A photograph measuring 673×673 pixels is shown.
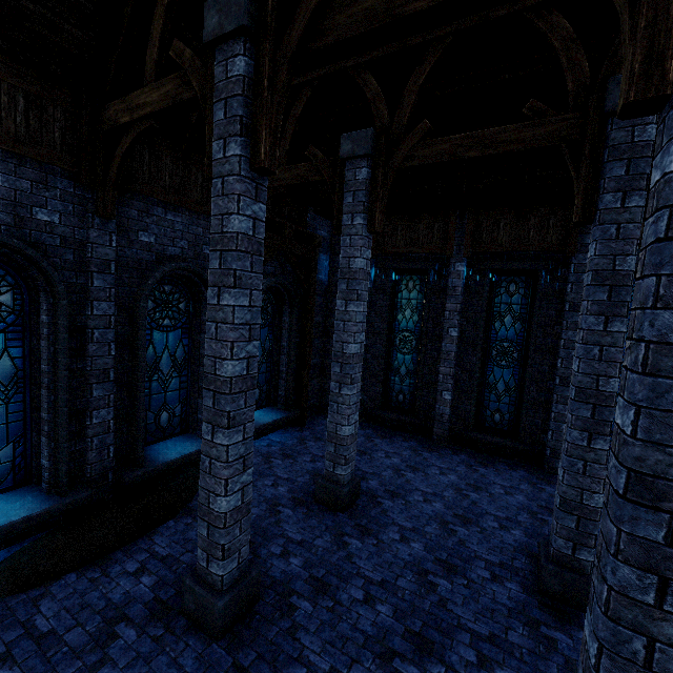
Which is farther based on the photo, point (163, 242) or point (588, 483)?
point (163, 242)

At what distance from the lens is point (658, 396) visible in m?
2.04

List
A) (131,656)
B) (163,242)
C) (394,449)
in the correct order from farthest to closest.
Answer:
1. (394,449)
2. (163,242)
3. (131,656)

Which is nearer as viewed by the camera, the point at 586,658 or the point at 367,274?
the point at 586,658

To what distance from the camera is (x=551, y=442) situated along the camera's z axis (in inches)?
353

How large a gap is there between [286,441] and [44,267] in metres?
7.03

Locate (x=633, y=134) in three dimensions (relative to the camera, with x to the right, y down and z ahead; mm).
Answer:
(3824, -2606, 4332)

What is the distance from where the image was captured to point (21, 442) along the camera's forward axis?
18.1ft

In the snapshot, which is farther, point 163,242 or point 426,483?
point 426,483

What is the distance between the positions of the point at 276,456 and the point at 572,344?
324 inches

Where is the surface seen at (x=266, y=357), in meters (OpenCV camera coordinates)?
(-2.18, 0.64, 10.48)

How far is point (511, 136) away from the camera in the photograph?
5.16 metres

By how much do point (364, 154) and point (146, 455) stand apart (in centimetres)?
741

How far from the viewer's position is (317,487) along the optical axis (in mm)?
6891

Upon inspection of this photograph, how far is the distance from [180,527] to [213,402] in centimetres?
350

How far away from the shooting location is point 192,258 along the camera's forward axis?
745cm

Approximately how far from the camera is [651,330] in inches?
81.3

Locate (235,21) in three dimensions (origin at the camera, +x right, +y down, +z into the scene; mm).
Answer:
(-1044, -3239, 3461)

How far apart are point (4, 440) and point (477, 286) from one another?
36.0 ft

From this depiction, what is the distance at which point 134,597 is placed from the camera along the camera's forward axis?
14.8 ft

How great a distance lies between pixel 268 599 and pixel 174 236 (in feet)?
21.8

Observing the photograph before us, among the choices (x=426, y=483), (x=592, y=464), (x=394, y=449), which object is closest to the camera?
(x=592, y=464)

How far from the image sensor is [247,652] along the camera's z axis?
391cm
